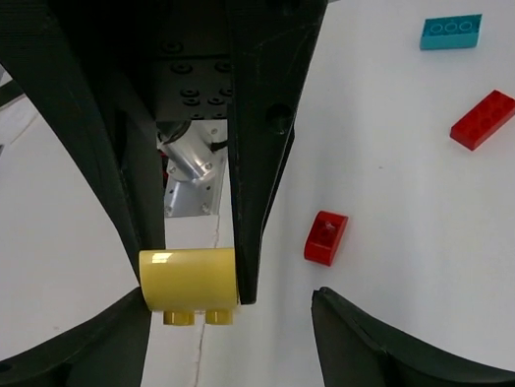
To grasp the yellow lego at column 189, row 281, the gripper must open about 0.03 metres.
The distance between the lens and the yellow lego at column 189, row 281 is 0.13 metres.
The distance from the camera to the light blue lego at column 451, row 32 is 0.47 metres.
